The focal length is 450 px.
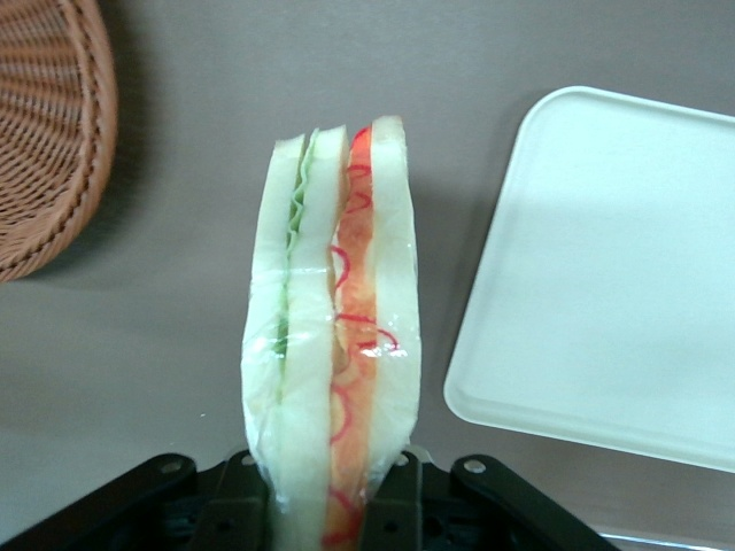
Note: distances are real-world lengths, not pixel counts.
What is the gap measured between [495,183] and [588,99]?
77mm

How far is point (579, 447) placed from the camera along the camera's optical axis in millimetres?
394

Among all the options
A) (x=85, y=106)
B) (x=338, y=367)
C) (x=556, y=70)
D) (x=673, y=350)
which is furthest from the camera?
(x=673, y=350)

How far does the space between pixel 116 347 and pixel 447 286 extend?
0.944 ft

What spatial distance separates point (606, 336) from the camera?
1.152 ft

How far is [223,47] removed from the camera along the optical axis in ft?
0.96

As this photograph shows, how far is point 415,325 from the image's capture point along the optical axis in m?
0.12

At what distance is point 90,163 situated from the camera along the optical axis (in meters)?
0.27

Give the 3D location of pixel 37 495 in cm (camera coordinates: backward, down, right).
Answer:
(-45.7, 22.0, -34.3)

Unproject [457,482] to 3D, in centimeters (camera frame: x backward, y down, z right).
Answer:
(-10.9, 5.0, 2.1)

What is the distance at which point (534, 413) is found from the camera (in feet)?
1.25

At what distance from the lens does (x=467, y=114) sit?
29.9 centimetres

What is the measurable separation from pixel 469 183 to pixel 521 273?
81 mm

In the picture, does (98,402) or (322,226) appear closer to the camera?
(322,226)

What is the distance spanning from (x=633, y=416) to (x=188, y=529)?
385 mm

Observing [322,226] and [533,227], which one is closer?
[322,226]

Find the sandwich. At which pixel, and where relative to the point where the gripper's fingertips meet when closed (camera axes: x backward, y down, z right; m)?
[331,344], offset (0.048, -0.036, 0.002)

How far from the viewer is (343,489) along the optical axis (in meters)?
0.10
